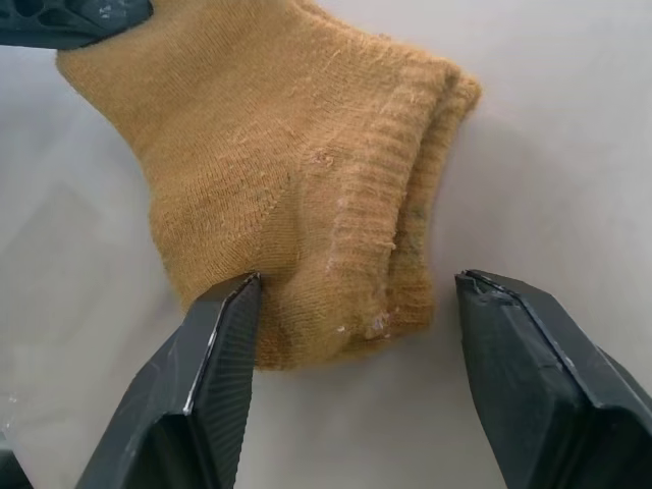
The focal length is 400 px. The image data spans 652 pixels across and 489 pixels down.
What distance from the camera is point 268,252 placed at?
0.099 m

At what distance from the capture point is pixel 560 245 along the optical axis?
9.6cm

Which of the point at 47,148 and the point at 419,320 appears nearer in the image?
the point at 419,320

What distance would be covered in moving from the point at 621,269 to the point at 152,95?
14.1 cm

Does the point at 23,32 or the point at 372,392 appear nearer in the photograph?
the point at 372,392

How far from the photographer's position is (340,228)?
0.089 m

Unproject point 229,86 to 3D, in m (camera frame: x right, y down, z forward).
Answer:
(-0.028, -0.049, 0.123)

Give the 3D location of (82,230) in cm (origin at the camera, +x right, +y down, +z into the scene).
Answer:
(-9.1, -0.5, 15.2)

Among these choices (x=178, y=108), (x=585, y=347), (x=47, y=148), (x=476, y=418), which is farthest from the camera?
(x=47, y=148)

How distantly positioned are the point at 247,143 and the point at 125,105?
52 mm

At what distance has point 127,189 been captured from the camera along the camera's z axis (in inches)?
5.85

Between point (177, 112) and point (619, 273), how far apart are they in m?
0.130

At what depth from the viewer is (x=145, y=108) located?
0.431 ft

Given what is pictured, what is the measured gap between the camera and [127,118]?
0.437ft

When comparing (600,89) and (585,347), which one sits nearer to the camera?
(585,347)

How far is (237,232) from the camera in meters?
0.102

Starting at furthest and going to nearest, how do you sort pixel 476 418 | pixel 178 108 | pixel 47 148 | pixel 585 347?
pixel 47 148, pixel 178 108, pixel 476 418, pixel 585 347

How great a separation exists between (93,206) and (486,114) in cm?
14.2

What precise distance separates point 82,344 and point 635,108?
17.9 cm

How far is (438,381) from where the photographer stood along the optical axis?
91 mm

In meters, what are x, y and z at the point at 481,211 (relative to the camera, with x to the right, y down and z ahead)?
(0.041, -0.008, 0.100)

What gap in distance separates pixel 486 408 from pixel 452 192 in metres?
0.052

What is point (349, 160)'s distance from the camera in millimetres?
93
